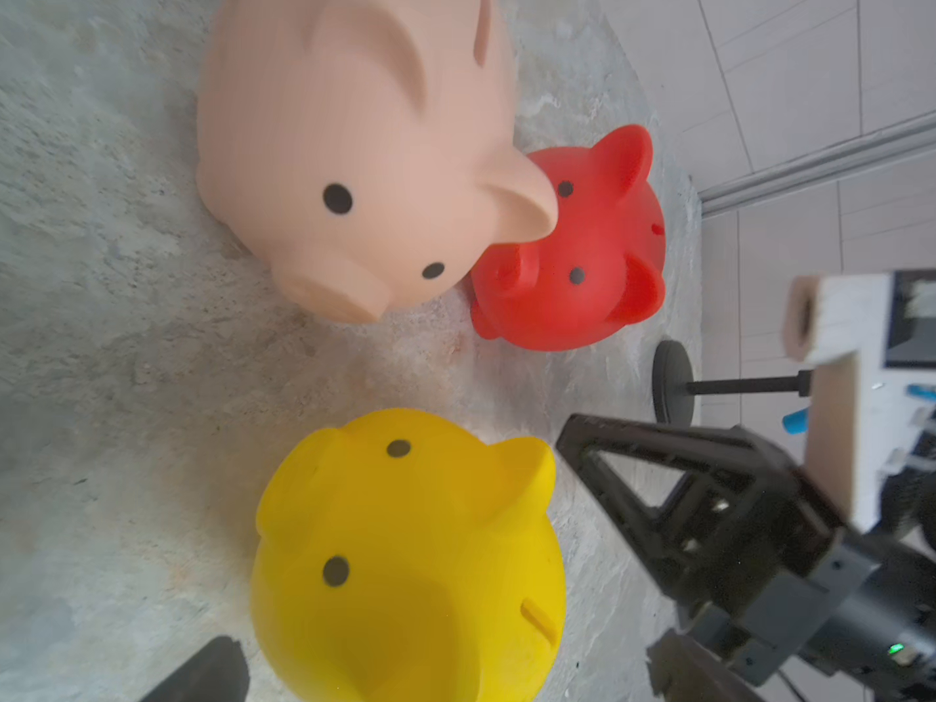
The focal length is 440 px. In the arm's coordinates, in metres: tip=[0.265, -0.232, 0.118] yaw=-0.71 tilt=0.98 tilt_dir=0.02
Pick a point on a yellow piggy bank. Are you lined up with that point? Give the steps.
Yellow piggy bank: at (409, 600)
Spot straight below the gripper: (420, 637)
Error right in the image ≈ 0.001 m
Error up in the image ≈ 0.007 m
Image right, in the arm's axes = (cos(yaw), sin(yaw)) = (cos(-0.71), sin(-0.71)) = (0.758, -0.652)
Image up, in the arm's axes = (-sin(yaw), cos(yaw)) = (0.652, 0.758)
Move = error right * image right + error up * image up = 0.001 * (0.758, -0.652) + 0.007 * (0.652, 0.758) = (0.005, 0.005) m
Goal = tip + move = (0.265, -0.232) + (0.005, 0.005) = (0.270, -0.227) m
Length of the move = sqrt(0.005^2 + 0.005^2) = 0.007 m
Lined up (within 0.02 m)? 0.007 < 0.02, so yes
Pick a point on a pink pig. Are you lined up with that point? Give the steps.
Pink pig: at (365, 173)
Spot straight below the gripper: (420, 637)
Error right in the image ≈ -0.009 m
Error up in the image ≈ 0.108 m
Image right, in the arm's axes = (cos(yaw), sin(yaw)) = (cos(-0.71), sin(-0.71)) = (0.758, -0.652)
Image up, in the arm's axes = (-sin(yaw), cos(yaw)) = (0.652, 0.758)
Move = error right * image right + error up * image up = -0.009 * (0.758, -0.652) + 0.108 * (0.652, 0.758) = (0.064, 0.088) m
Goal = tip + move = (0.265, -0.232) + (0.064, 0.088) = (0.329, -0.144) m
Length of the move = sqrt(0.064^2 + 0.088^2) = 0.109 m
Lined up (within 0.02 m)? 0.109 >= 0.02, so no
